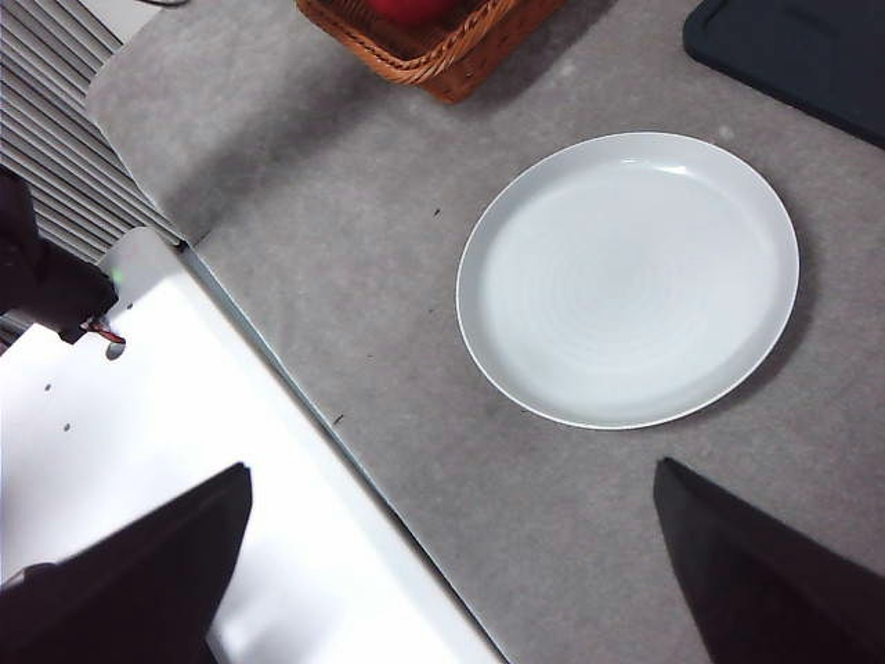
quick check: the plate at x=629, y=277 left or right of the tool tip
Tell me briefly. -> Right for the plate.
How far in front of the tool tip does the tray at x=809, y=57 sit along the gripper's pointing direction, ignoring sideways offset? Tell me briefly. -> Approx. 30.0 cm.
Does the tray lie on the left-hand or right-hand side of the gripper? Tell me briefly. -> The answer is right.
What move in the plane at right angles to the fingers makes the tool tip face the basket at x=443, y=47 head-on? Tell me briefly. -> 0.7 cm left and 9.6 cm up in the gripper's frame.
In the tool frame, what's the up-or-down component of the offset to the tray from the tool axis? Tell me briefly. -> 8.9 cm up in the wrist view.
